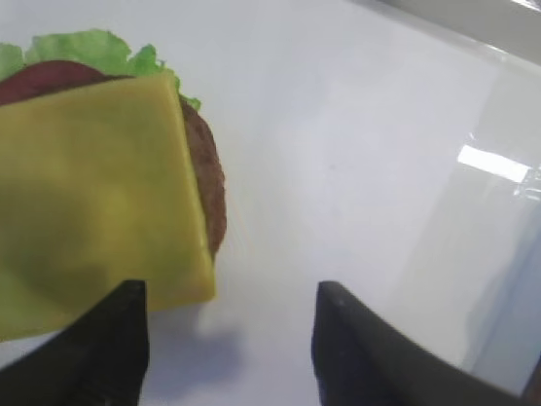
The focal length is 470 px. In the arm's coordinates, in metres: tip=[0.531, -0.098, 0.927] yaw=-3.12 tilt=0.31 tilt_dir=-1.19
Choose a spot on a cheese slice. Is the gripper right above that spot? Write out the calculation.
Cheese slice: pixel (66, 190)
Going straight down, the gripper lands at: (252, 273)
Offset right in the picture ≈ -0.064 m
Offset up in the picture ≈ 0.038 m
Picture right, in the arm's axes = (cos(yaw), sin(yaw)) = (cos(-3.12), sin(-3.12)) = (-1.000, -0.022)
Picture up, in the arm's axes = (-sin(yaw), cos(yaw)) = (0.022, -1.000)
Move = offset right × picture right + offset up × picture up = -0.064 × (-1.000, -0.022) + 0.038 × (0.022, -1.000) = (0.065, -0.037) m
Target = tip + move = (0.531, -0.098) + (0.065, -0.037) = (0.596, -0.135) m
Length of the move = √(0.065² + (-0.037)²) = 0.075 m
Lined up (within 0.02 m)? 0.075 ≥ 0.02, so no
